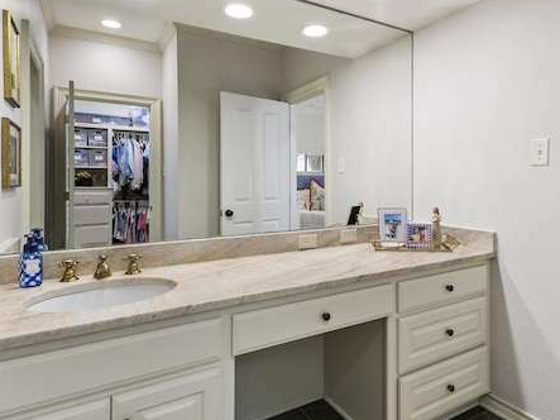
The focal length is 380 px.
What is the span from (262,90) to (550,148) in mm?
1352

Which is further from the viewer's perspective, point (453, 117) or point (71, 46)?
point (453, 117)

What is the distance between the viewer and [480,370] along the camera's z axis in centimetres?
174

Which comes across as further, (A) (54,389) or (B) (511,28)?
(B) (511,28)

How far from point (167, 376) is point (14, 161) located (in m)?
0.95

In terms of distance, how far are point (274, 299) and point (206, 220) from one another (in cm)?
65

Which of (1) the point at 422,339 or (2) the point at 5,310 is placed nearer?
(2) the point at 5,310

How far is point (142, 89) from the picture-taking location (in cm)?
165

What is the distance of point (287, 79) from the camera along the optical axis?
197 centimetres

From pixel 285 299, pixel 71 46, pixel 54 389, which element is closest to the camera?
pixel 54 389

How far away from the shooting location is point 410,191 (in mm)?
2230

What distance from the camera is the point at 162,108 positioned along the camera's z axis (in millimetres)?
1688

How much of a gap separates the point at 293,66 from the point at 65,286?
1425 millimetres

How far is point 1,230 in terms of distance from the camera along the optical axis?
1.44 m

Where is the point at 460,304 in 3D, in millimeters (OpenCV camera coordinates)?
(844, 438, 1673)

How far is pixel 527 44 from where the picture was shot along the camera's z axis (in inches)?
60.3

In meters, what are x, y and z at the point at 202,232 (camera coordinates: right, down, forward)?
(-0.34, 0.10, 1.78)

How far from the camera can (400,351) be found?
1.52 meters

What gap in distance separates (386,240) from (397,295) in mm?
551

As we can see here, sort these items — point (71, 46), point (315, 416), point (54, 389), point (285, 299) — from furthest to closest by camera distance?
point (315, 416), point (71, 46), point (285, 299), point (54, 389)

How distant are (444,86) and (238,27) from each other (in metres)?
1.13

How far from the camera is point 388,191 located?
2.25 meters

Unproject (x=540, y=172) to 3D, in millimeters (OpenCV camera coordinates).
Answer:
(1136, -161, 1508)
